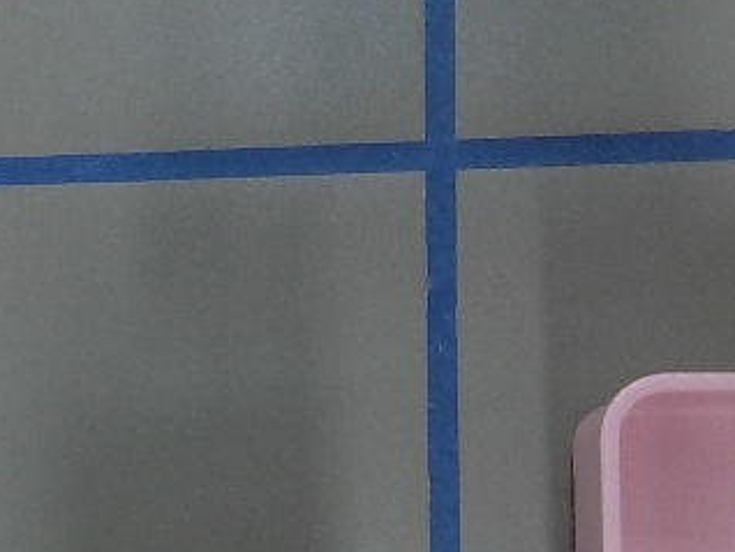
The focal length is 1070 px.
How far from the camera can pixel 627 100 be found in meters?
0.36

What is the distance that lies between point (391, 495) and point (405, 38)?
0.502ft

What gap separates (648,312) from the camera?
356 mm

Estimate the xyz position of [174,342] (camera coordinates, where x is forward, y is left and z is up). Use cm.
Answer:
(36.0, 6.6, -2.3)

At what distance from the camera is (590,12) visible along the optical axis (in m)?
0.37

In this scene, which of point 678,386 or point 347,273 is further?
point 347,273

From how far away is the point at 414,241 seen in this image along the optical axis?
1.183ft

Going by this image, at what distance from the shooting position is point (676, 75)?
36.3 centimetres

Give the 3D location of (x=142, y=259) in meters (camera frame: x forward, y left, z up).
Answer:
(0.364, 0.078, 0.006)

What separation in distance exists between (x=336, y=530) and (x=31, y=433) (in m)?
0.11

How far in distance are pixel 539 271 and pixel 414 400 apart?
0.06 meters

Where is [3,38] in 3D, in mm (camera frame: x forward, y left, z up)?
(373, 129, 85)

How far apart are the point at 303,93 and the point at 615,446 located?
173mm

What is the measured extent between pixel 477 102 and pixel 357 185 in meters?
0.05

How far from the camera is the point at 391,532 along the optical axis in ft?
1.15

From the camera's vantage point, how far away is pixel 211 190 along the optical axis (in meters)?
0.36

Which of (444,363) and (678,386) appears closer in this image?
(678,386)

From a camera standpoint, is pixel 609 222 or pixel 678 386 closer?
pixel 678 386

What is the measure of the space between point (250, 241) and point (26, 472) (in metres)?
0.11

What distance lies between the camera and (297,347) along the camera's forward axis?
35.9 cm

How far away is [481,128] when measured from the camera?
36.4 cm
